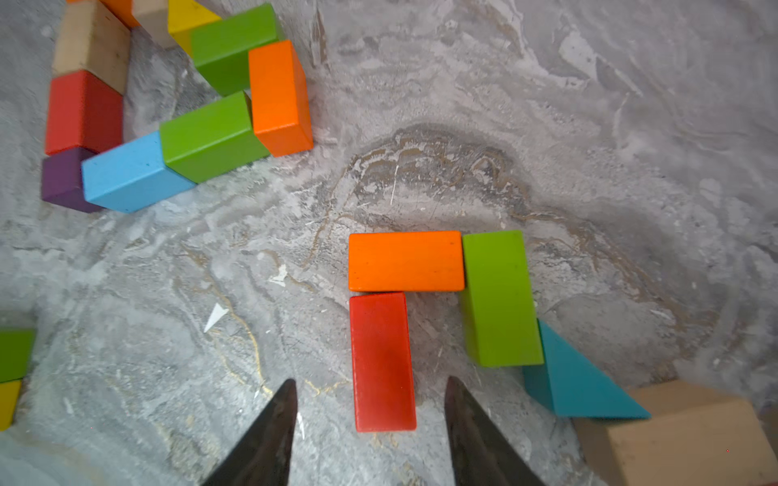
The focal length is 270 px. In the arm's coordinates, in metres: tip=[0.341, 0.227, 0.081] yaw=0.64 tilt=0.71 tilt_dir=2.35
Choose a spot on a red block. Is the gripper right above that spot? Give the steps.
Red block: at (385, 402)
Spot straight below the gripper: (384, 370)
Gap right in the picture ≈ 0.000 m
Gap up in the picture ≈ -0.013 m
Picture right, in the arm's axes = (cos(yaw), sin(yaw)) = (cos(0.64), sin(0.64)) = (0.802, 0.597)
Picture up, in the arm's axes = (-sin(yaw), cos(yaw)) = (-0.597, 0.802)
Move = gap right × picture right + gap up × picture up = 0.000 × (0.802, 0.597) + (-0.013) × (-0.597, 0.802) = (0.008, -0.010) m
Goal = tip + move = (0.341, 0.227) + (0.008, -0.010) = (0.349, 0.217) m
Distance to move = √(0.008² + (-0.010)²) = 0.013 m
Lined up (within 0.02 m)? 0.013 < 0.02, so yes
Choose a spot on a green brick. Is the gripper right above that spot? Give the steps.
Green brick: at (495, 297)
Spot straight below the gripper: (384, 370)
Gap right in the picture ≈ 0.056 m
Gap up in the picture ≈ 0.033 m
Picture right, in the arm's axes = (cos(yaw), sin(yaw)) = (cos(0.64), sin(0.64)) = (0.802, 0.597)
Picture up, in the arm's axes = (-sin(yaw), cos(yaw)) = (-0.597, 0.802)
Move = gap right × picture right + gap up × picture up = 0.056 × (0.802, 0.597) + 0.033 × (-0.597, 0.802) = (0.025, 0.060) m
Goal = tip + move = (0.341, 0.227) + (0.025, 0.060) = (0.366, 0.287) m
Distance to move = √(0.025² + 0.060²) = 0.065 m
Lined up (within 0.02 m)? 0.065 ≥ 0.02, so no
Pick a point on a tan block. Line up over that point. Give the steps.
Tan block: at (93, 41)
Spot straight below the gripper: (384, 370)
Gap right in the picture ≈ -0.217 m
Gap up in the picture ≈ 0.209 m
Picture right, in the arm's axes = (cos(yaw), sin(yaw)) = (cos(0.64), sin(0.64)) = (0.802, 0.597)
Picture up, in the arm's axes = (-sin(yaw), cos(yaw)) = (-0.597, 0.802)
Move = gap right × picture right + gap up × picture up = -0.217 × (0.802, 0.597) + 0.209 × (-0.597, 0.802) = (-0.299, 0.038) m
Goal = tip + move = (0.341, 0.227) + (-0.299, 0.038) = (0.042, 0.265) m
Distance to move = √((-0.299)² + 0.038²) = 0.301 m
Lined up to begin with (within 0.02 m)? 0.301 ≥ 0.02, so no
